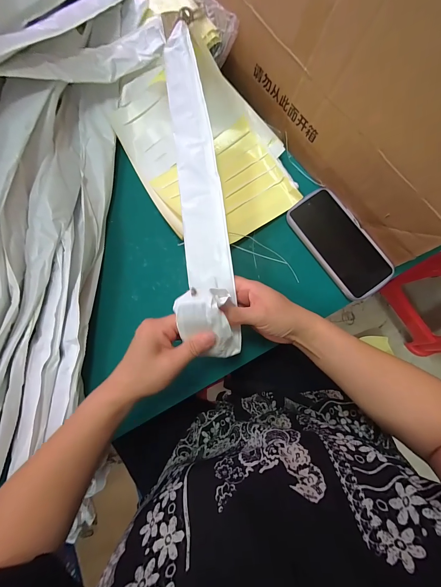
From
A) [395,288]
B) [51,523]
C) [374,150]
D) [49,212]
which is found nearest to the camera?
[51,523]

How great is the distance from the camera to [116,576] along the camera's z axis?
7.68 inches

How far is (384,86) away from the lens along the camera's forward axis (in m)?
0.293

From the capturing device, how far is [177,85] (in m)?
0.368

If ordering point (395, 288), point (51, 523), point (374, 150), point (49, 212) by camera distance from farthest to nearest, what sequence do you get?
point (395, 288) > point (49, 212) > point (374, 150) > point (51, 523)

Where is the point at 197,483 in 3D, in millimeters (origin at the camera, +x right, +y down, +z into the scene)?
(-20, 167, 239)

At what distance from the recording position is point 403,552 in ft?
0.514

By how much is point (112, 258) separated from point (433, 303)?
4.435ft

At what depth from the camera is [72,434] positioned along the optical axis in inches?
10.09

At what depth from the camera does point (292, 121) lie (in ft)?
1.336

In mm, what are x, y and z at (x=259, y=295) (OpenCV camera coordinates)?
(46, 2, 320)

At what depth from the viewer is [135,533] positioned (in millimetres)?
227

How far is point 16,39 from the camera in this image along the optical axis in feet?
1.141

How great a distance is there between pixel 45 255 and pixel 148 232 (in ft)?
0.470

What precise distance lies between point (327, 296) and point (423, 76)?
260mm

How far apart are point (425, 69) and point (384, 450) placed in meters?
0.409

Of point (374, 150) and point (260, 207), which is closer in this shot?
point (374, 150)

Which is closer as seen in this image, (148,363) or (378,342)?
(148,363)

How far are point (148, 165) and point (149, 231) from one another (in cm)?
10.8

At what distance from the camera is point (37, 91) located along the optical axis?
0.359 meters

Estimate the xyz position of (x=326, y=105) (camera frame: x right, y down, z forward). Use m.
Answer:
(0.136, -0.241, 0.348)

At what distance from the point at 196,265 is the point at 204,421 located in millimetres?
262

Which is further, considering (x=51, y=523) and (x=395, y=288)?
(x=395, y=288)
